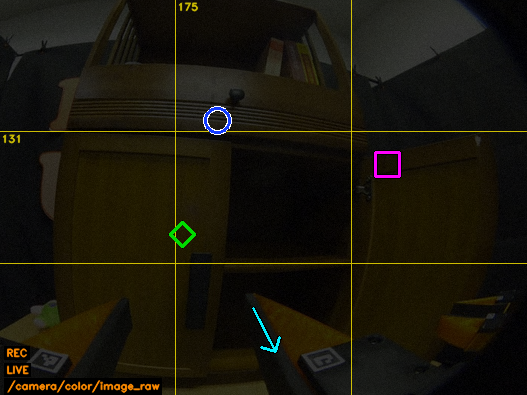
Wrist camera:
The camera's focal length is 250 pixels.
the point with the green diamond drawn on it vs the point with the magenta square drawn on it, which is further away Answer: The point with the magenta square drawn on it.
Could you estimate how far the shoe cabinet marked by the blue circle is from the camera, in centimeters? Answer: 35.8 centimetres.
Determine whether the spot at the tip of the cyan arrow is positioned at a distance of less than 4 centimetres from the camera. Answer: No.
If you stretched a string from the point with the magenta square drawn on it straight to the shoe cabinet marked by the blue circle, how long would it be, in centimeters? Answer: 30.6 centimetres.
